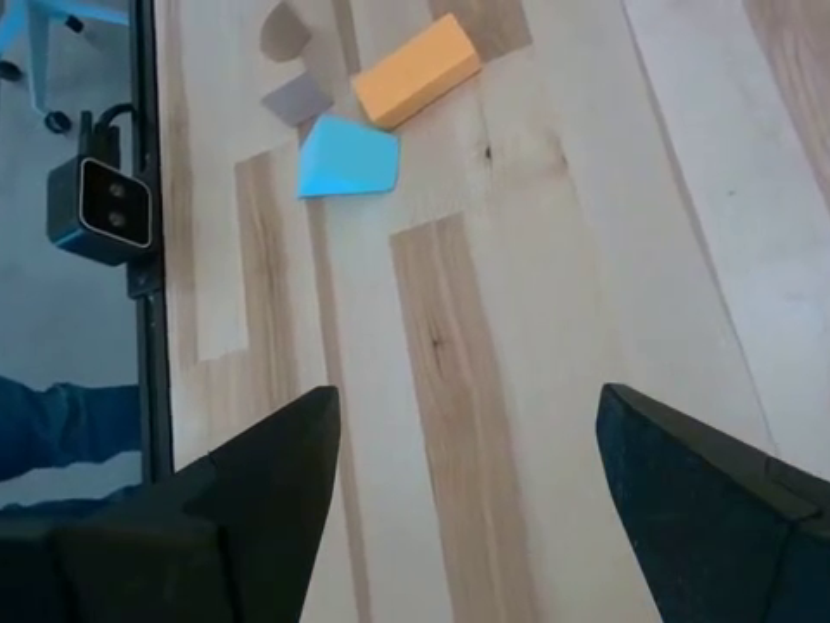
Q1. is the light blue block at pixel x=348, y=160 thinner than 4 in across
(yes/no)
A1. yes

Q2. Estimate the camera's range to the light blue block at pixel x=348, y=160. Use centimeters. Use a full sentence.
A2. Looking through the camera, the light blue block at pixel x=348, y=160 is about 28 cm away.

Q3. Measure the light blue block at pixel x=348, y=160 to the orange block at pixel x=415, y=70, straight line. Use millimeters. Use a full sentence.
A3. A string stretched from the light blue block at pixel x=348, y=160 to the orange block at pixel x=415, y=70 would measure 55 mm.

